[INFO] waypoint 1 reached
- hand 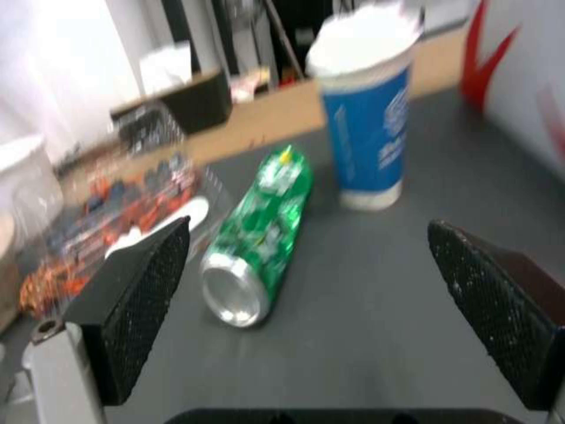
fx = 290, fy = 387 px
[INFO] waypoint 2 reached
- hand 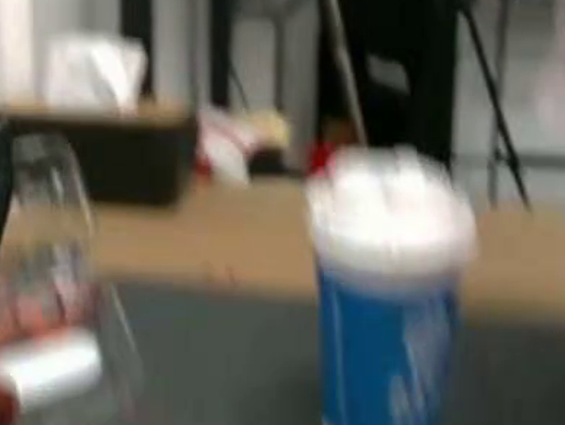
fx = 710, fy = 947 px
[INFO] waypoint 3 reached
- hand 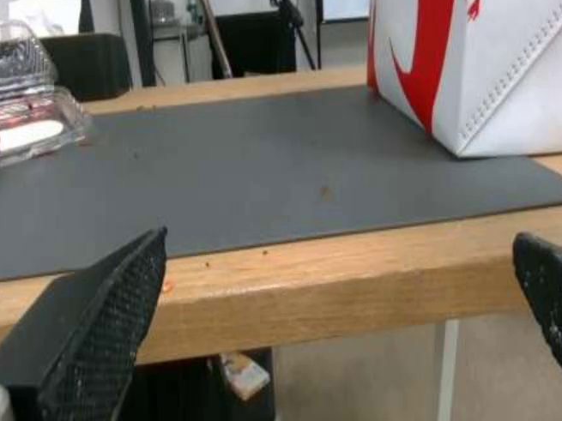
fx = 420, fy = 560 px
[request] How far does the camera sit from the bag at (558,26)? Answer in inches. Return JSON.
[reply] {"result_in": 9.7}
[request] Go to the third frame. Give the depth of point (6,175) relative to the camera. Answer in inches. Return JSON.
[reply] {"result_in": 14.1}
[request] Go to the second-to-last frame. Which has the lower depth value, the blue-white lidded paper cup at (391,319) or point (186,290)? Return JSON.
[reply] {"result": "blue-white lidded paper cup at (391,319)"}
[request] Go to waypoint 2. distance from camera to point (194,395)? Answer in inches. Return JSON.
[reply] {"result_in": 19.3}
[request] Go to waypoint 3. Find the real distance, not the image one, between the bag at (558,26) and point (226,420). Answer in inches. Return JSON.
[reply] {"result_in": 42.5}
